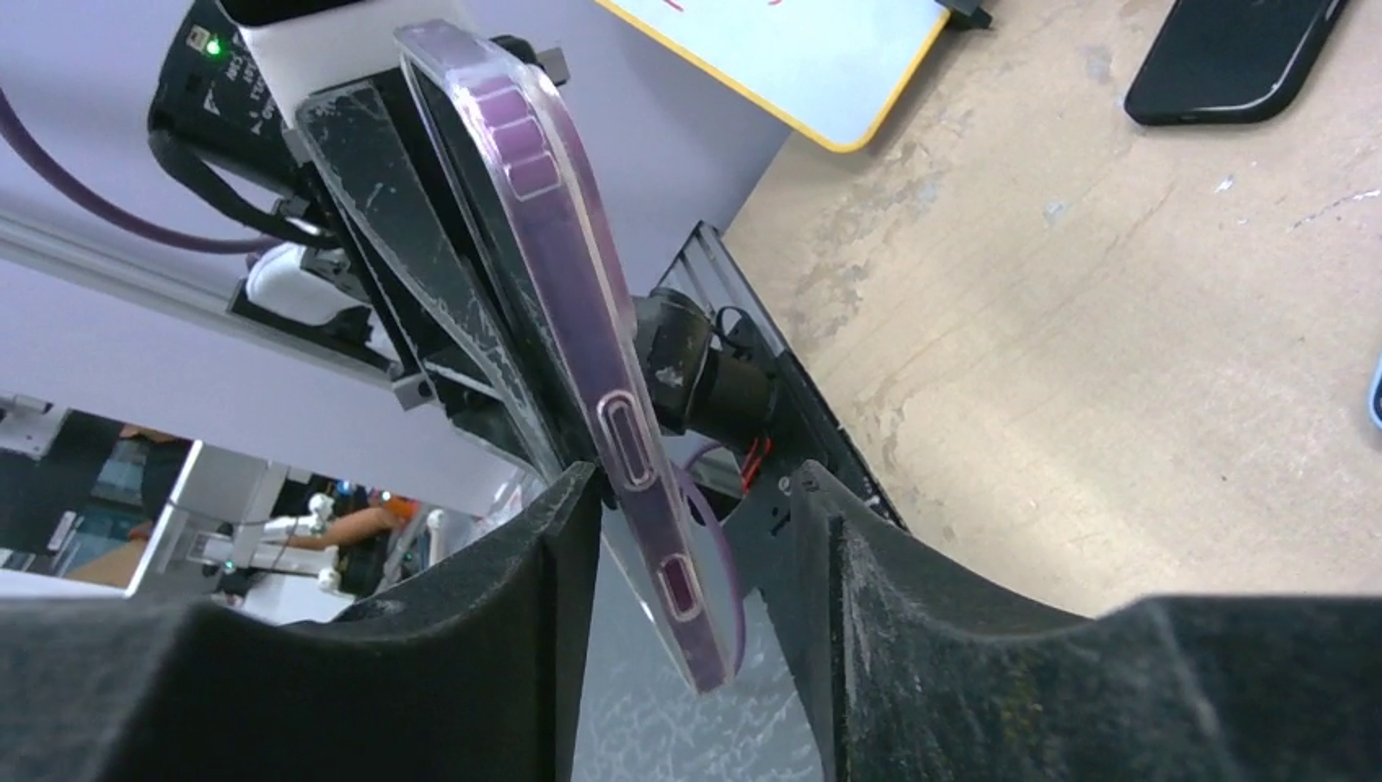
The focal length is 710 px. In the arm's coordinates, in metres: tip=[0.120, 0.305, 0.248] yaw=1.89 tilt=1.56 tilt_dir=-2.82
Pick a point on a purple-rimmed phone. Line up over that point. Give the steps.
Purple-rimmed phone: at (486, 98)
Spot straight below the gripper: (1217, 671)
Offset right in the picture ≈ 0.050 m (as if seen from straight overhead; perspective puts the point's pixel left of the landing spot)
Offset up in the picture ≈ 0.006 m
Picture right, in the arm's axes = (cos(yaw), sin(yaw)) = (cos(1.89), sin(1.89)) = (-0.314, 0.949)
Picture up, in the arm's axes = (-sin(yaw), cos(yaw)) = (-0.949, -0.314)
Move = offset right · picture right + offset up · picture up = 0.050 · (-0.314, 0.949) + 0.006 · (-0.949, -0.314) = (-0.021, 0.046) m
Goal = tip + move = (0.120, 0.305) + (-0.021, 0.046) = (0.099, 0.351) m
Distance to move = √((-0.021)² + 0.046²) = 0.051 m
Lined up before moving (within 0.02 m)? 0.051 ≥ 0.02, so no
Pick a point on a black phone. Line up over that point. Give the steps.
Black phone: at (1236, 48)
Spot straight below the gripper: (1217, 671)
Offset right in the picture ≈ 0.124 m
Offset up in the picture ≈ 0.247 m
Picture right, in the arm's axes = (cos(yaw), sin(yaw)) = (cos(1.89), sin(1.89)) = (-0.314, 0.949)
Picture up, in the arm's axes = (-sin(yaw), cos(yaw)) = (-0.949, -0.314)
Move = offset right · picture right + offset up · picture up = 0.124 · (-0.314, 0.949) + 0.247 · (-0.949, -0.314) = (-0.273, 0.040) m
Goal = tip + move = (0.120, 0.305) + (-0.273, 0.040) = (-0.153, 0.345) m
Distance to move = √((-0.273)² + 0.040²) = 0.276 m
Lined up before moving (within 0.02 m)? 0.276 ≥ 0.02, so no
